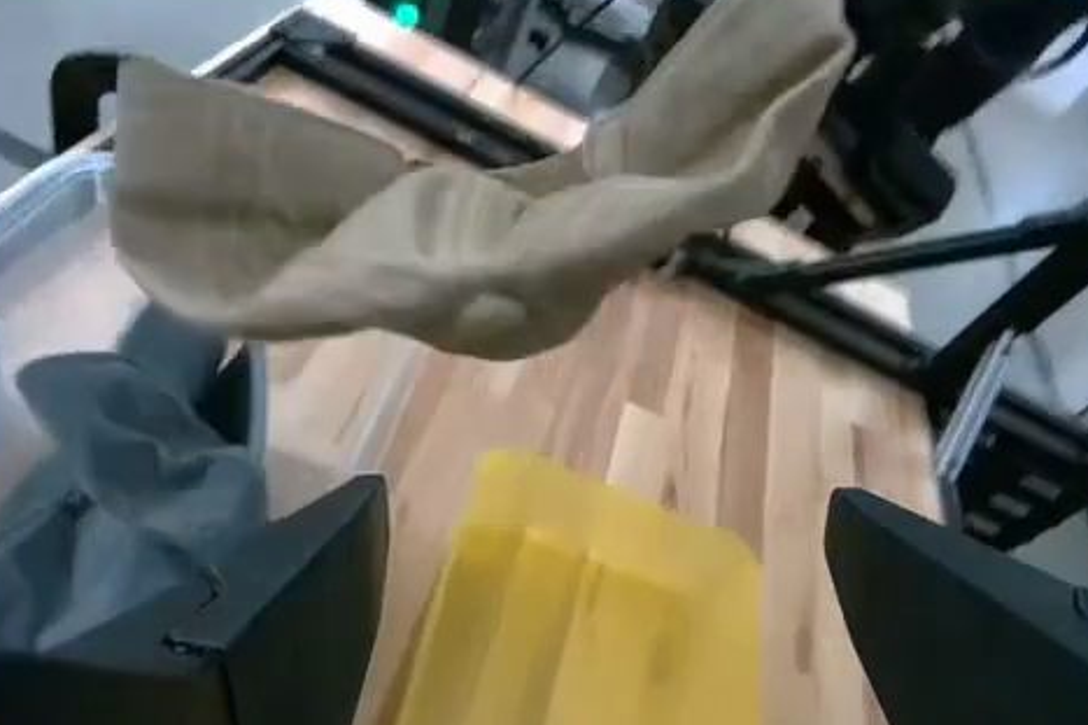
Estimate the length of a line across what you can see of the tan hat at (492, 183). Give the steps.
Real size ≈ 18.1 cm
Edge pixels: (112, 237), (809, 139)
Size in the image = √((809 - 112)² + (237 - 139)²) = 704 px
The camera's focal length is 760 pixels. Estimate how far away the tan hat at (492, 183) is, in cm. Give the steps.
Depth = focal length · real size / size in the image = 760 · 18.1 / 704 = 19.5 cm
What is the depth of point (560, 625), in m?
0.469
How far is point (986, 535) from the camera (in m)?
0.916
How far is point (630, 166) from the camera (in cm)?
23.3
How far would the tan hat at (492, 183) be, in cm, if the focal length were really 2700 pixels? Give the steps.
Depth = focal length · real size / size in the image = 2700 · 18.1 / 704 = 69.4 cm
